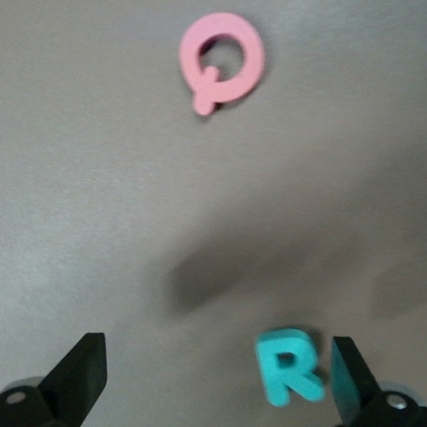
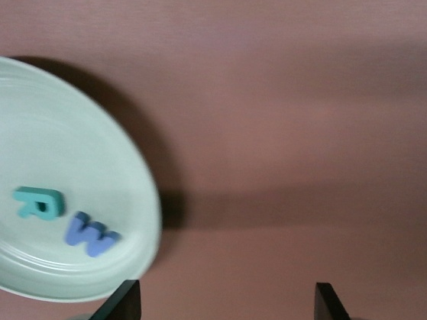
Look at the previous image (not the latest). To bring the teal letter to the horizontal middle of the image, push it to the left.
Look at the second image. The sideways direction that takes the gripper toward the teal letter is left.
